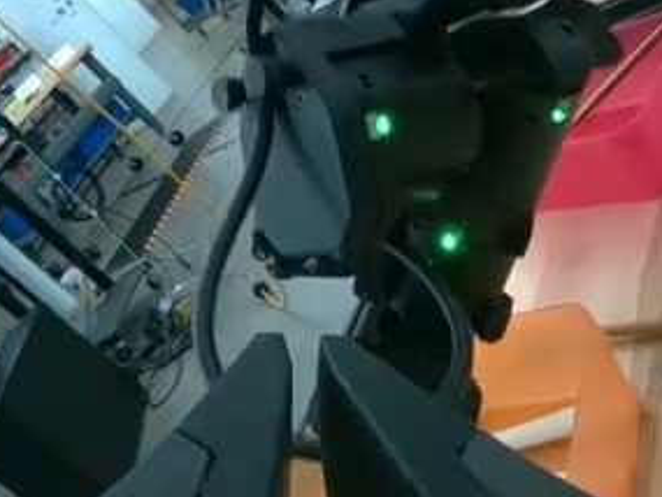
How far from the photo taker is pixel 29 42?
475.9cm

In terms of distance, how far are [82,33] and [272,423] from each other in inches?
213.01

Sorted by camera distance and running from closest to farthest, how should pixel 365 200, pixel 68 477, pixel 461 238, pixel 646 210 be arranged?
1. pixel 365 200
2. pixel 461 238
3. pixel 646 210
4. pixel 68 477

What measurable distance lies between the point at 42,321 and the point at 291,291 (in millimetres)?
928

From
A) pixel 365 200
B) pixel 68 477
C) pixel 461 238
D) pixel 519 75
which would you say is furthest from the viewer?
pixel 68 477

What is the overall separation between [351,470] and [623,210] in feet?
1.653

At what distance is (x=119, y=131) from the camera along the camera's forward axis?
4.511m

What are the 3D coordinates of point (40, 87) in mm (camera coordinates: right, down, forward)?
(-1698, -943, 4201)

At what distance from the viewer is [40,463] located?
7.685 ft

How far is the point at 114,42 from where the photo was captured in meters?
5.104

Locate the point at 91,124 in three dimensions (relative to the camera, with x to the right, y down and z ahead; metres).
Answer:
(-1.423, -0.737, 4.313)

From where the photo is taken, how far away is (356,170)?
231 mm

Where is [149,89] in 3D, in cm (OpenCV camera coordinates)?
(-129.1, -112.7, 520.0)

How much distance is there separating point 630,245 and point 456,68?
311 mm

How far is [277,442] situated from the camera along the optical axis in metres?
0.072

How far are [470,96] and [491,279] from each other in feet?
0.289

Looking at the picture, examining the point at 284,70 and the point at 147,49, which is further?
the point at 147,49

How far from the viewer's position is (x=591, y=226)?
21.88 inches

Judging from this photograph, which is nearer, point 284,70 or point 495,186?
point 284,70

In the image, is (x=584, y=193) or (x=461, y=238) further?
(x=584, y=193)

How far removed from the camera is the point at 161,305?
3.456m

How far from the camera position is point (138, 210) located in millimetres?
4363

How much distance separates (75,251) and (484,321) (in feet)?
12.174
